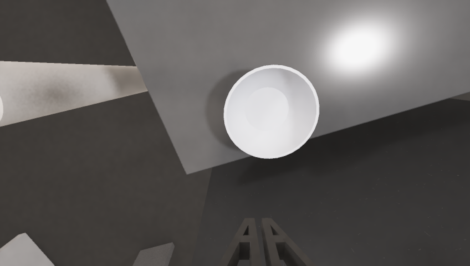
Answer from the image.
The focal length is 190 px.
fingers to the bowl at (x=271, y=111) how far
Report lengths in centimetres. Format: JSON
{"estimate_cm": 19.5}
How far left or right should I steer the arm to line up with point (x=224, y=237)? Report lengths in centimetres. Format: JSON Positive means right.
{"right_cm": -2.5}
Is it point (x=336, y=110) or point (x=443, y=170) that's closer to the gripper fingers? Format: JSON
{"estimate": "point (x=336, y=110)"}
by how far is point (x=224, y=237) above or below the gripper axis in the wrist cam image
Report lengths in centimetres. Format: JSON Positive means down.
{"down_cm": 17.2}
